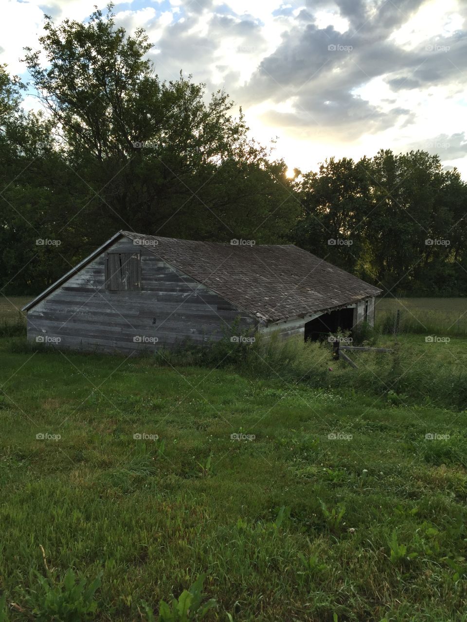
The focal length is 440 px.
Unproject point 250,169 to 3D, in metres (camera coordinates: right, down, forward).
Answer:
(1.12, -9.43, 28.92)

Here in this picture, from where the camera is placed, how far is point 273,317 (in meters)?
14.1

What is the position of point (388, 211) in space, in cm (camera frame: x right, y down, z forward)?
(1722, -1108, 4822)

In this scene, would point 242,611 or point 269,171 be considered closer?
point 242,611

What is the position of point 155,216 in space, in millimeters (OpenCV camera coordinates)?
(-4910, -5950, 27359)

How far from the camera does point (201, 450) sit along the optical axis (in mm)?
6648

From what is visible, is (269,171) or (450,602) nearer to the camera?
(450,602)

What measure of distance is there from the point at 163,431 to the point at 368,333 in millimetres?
17385

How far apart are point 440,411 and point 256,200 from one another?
2176 cm

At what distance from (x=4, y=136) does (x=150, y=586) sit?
29492 millimetres

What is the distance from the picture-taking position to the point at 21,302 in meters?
38.3

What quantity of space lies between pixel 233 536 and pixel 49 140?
29.1m

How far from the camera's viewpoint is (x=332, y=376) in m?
11.0

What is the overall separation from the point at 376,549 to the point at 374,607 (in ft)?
2.38

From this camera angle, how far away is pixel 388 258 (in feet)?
164

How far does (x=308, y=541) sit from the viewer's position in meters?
4.21

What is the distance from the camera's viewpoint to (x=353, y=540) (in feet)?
14.0

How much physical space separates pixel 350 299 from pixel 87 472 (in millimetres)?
18089

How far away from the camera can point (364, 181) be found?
4709cm

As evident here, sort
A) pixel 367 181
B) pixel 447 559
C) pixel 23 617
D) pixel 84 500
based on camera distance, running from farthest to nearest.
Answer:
pixel 367 181
pixel 84 500
pixel 447 559
pixel 23 617

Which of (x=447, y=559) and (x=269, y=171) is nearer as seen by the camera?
(x=447, y=559)

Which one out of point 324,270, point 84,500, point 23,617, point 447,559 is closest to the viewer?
point 23,617

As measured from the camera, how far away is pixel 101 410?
8867mm
